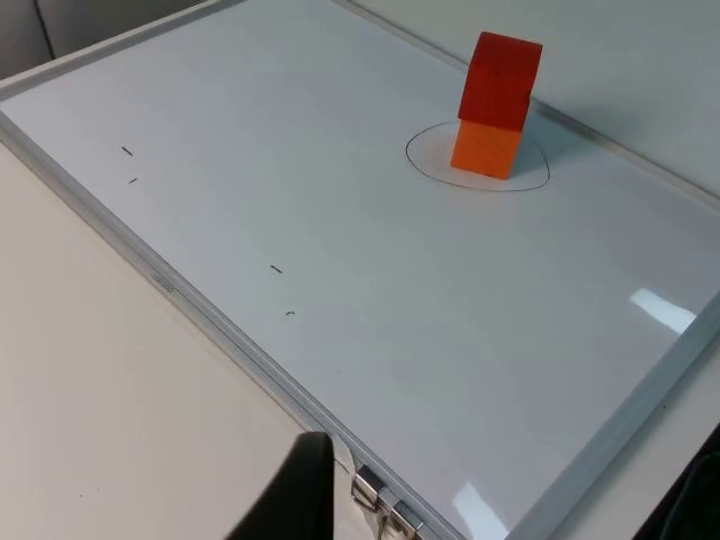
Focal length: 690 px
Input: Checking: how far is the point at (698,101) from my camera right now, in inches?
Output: ~26.9in
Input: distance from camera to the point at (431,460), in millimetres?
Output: ~416mm
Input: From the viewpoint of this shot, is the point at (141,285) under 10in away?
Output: nope
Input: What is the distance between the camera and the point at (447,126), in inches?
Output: ~24.9in
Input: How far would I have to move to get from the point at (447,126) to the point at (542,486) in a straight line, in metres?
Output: ~0.346m
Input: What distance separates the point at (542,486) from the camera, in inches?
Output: ~16.1in
